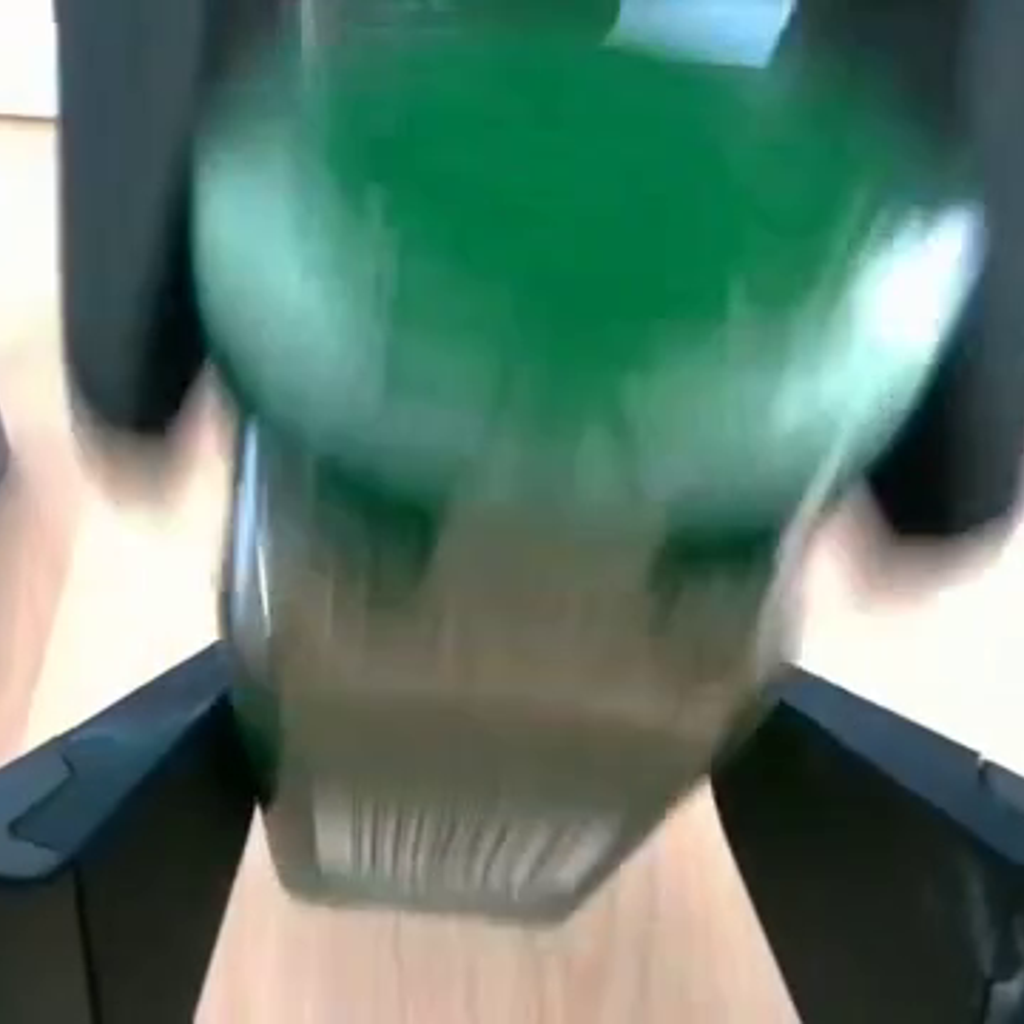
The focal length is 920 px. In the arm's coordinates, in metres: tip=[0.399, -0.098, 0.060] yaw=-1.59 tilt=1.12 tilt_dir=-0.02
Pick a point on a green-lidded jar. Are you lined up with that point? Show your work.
Green-lidded jar: pixel (584, 265)
Going straight down, the gripper lands at: (463, 913)
Offset right in the image ≈ 0.000 m
Offset up in the image ≈ -0.019 m (as if seen from straight overhead; perspective puts the point's pixel above the landing spot)
Image right, in the arm's axes = (cos(yaw), sin(yaw)) = (cos(-1.59), sin(-1.59)) = (-0.019, -1.000)
Image up, in the arm's axes = (-sin(yaw), cos(yaw)) = (1.000, -0.019)
Move = offset right × image right + offset up × image up = 0.000 × (-0.019, -1.000) + (-0.019) × (1.000, -0.019) = (-0.019, 0.000) m
Target = tip + move = (0.399, -0.098) + (-0.019, 0.000) = (0.380, -0.098) m
Distance to move = √((-0.019)² + 0.000²) = 0.019 m
Lined up (within 0.02 m)? 0.019 < 0.02, so yes
